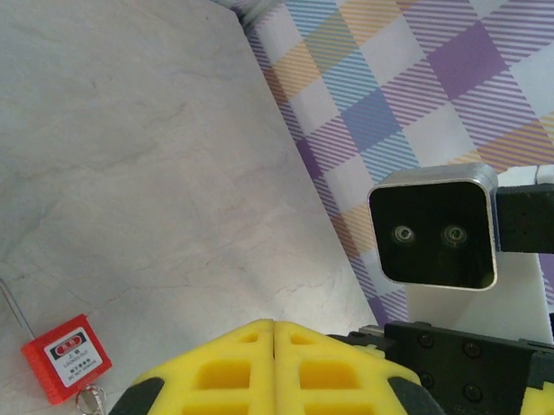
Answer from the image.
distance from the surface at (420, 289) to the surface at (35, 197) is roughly 292 mm
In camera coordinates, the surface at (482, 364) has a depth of 124 mm.
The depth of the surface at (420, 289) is 151 mm.
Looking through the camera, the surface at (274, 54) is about 754 mm away.
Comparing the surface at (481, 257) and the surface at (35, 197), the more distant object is the surface at (35, 197).
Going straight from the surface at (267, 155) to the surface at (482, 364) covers 477 mm.
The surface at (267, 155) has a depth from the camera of 571 mm.
